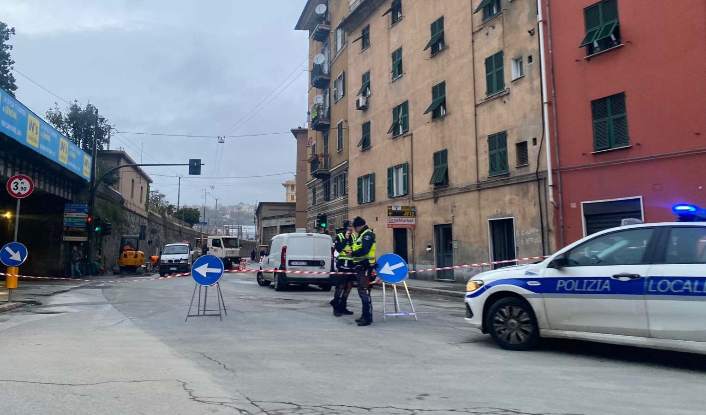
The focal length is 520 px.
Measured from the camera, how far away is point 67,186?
86.3 ft

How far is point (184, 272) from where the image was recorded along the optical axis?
2964 centimetres

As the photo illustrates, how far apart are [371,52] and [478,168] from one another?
39.7 feet

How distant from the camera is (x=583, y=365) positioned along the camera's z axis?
5777mm

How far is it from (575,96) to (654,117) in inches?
101

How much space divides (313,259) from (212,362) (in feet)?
34.0

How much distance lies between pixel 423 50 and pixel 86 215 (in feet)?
60.5

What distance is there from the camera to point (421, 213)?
23.5m

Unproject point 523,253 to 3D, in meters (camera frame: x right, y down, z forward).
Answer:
(5.74, 1.56, 17.56)

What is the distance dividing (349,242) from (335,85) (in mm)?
26825

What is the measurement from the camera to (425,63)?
2378cm

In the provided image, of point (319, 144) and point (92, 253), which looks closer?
point (92, 253)

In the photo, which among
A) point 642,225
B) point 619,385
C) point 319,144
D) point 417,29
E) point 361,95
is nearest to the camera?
point 619,385

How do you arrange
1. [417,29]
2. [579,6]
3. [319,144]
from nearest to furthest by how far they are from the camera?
[579,6] < [417,29] < [319,144]

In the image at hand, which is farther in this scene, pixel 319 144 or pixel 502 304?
pixel 319 144

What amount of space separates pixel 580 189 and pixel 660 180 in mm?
2299

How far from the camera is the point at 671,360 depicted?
5953mm

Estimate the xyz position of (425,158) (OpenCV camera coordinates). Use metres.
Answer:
(3.24, -2.19, 23.34)

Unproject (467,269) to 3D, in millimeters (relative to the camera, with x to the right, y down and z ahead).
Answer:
(4428, 2379, 20203)

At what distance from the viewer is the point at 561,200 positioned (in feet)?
53.4

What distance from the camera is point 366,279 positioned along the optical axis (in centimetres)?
884

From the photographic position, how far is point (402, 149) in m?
25.3
